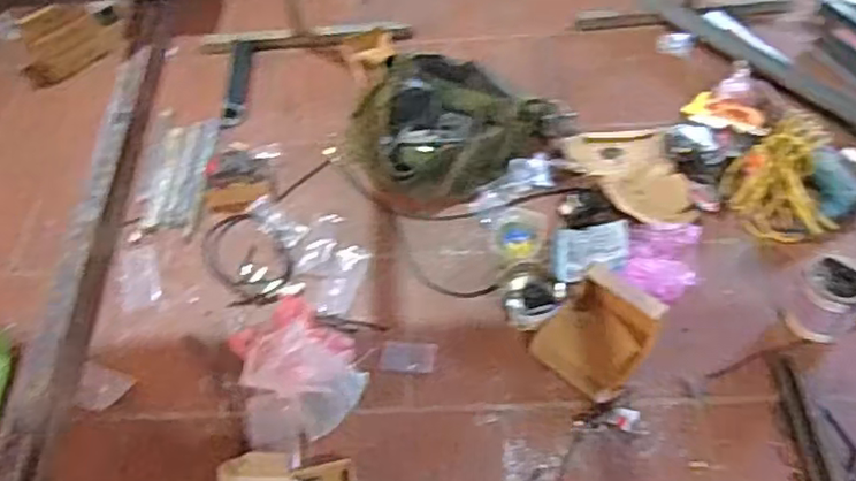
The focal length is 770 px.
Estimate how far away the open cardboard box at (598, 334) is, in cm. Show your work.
Edges: (632, 285), (564, 380)
Actual size ≈ 25.1 cm
Size in the image = √((632 − 564)² + (380 − 285)²) = 117 px
Distance = focal length × actual size / size in the image = 770 × 25.1 / 117 = 165.2 cm
